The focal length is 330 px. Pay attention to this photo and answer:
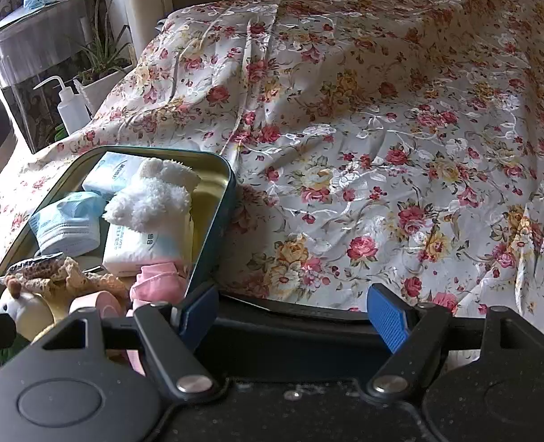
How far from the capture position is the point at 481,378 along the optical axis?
51mm

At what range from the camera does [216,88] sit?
34.3cm

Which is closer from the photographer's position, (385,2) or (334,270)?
(334,270)

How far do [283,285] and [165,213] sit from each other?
10.4cm

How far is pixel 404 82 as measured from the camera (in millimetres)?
370

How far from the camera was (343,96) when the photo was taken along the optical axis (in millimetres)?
353

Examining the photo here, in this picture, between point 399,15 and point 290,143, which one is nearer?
point 290,143

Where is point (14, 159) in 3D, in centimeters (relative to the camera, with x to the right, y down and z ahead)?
(-90.4, -19.9, 90.1)

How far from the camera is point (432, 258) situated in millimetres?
242

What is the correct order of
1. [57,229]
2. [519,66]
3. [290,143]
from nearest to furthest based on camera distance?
[57,229] → [290,143] → [519,66]

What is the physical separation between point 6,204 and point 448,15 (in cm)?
68.8

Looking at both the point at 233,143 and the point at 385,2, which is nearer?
the point at 233,143

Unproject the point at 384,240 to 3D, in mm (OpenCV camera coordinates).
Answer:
(90, 16, 258)

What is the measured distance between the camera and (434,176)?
281mm

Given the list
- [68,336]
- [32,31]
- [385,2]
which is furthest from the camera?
[32,31]

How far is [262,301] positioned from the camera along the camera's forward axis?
0.224 metres

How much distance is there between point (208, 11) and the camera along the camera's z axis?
0.383 metres

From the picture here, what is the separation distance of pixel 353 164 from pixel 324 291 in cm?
12.7

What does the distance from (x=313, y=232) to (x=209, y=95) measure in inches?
7.57

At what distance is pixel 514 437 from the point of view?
3.5 cm

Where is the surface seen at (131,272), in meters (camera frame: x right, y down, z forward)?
(-0.110, 0.041, 0.244)

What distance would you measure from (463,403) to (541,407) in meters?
0.016

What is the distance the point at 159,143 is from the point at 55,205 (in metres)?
0.148
